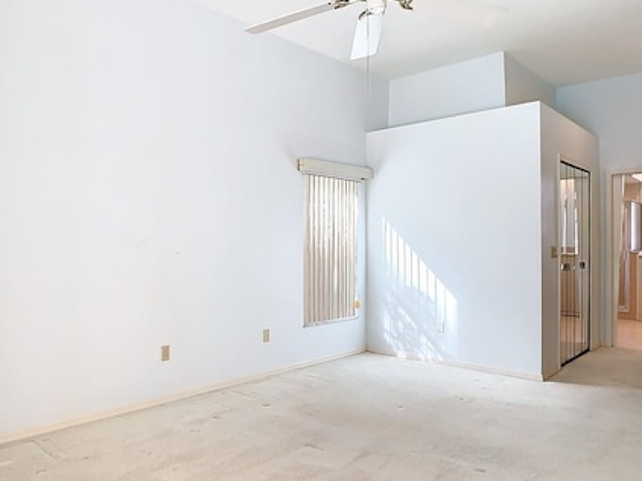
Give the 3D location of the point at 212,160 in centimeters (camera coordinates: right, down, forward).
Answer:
(-87, -64, 409)

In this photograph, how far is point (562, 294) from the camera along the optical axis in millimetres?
5358

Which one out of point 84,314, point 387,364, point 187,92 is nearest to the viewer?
point 84,314

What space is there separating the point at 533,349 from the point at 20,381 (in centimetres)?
402

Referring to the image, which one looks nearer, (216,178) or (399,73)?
(216,178)

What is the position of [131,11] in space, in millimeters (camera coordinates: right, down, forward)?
(-1324, -1594, 3536)

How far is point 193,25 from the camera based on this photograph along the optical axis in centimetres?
394

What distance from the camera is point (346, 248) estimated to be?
546 centimetres

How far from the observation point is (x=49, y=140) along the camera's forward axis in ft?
10.2

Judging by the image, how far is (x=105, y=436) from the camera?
3013 mm

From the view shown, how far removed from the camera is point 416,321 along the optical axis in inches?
211

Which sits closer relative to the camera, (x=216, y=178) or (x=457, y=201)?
(x=216, y=178)

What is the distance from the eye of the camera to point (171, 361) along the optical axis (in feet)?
12.4

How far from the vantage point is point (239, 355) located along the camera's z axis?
169 inches

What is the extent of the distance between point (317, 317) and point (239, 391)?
127 cm

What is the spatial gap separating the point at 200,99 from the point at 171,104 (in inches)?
11.0

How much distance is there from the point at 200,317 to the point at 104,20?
222 centimetres

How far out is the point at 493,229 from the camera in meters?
4.94

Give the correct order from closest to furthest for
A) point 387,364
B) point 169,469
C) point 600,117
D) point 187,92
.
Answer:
point 169,469
point 187,92
point 387,364
point 600,117

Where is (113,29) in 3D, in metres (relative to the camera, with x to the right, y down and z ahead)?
(-1.41, -1.43, 3.44)

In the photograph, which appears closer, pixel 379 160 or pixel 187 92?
pixel 187 92

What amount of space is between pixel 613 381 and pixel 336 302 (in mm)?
2464

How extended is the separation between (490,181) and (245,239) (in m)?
2.31
